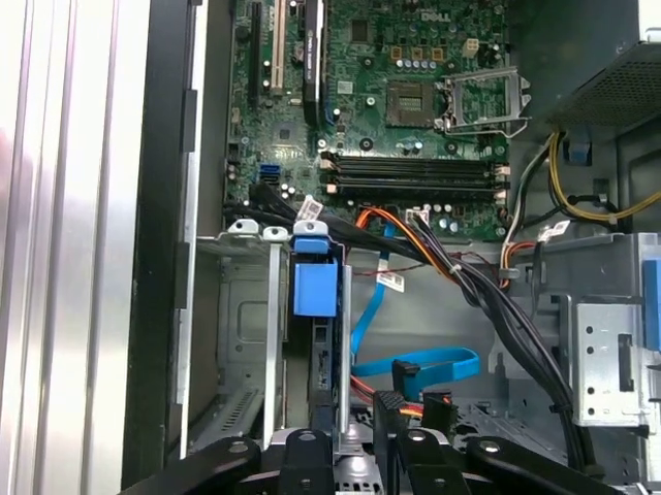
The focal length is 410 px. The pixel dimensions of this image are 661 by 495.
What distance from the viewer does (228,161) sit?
339 millimetres

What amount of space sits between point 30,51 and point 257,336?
340 mm

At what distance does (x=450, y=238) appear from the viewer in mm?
358

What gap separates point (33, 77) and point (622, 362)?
1.655 ft

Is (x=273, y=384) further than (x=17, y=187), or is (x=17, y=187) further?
(x=17, y=187)

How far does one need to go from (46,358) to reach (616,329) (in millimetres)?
422

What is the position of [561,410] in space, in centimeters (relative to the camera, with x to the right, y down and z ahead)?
(13.1, 8.9, 22.9)

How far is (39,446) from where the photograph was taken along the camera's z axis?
1.140 feet

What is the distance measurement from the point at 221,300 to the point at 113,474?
0.582ft

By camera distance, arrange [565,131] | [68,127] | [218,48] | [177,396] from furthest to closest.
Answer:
[68,127]
[565,131]
[218,48]
[177,396]

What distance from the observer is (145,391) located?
0.606 ft

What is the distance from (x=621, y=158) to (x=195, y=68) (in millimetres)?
371

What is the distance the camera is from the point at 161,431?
7.24 inches

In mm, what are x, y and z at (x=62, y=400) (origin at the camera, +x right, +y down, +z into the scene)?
(-231, 128, 351)

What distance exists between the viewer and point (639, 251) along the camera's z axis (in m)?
0.21

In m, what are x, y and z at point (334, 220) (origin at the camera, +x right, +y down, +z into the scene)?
(0.004, -0.023, 0.282)

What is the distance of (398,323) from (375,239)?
10.7 cm

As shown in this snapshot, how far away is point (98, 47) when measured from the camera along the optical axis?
14.90 inches

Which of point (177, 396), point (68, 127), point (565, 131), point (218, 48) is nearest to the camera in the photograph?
point (177, 396)

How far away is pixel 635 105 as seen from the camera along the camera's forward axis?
0.969 feet

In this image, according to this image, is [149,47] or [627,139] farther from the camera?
[627,139]

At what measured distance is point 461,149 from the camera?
35.9 cm

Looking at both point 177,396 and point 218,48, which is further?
point 218,48
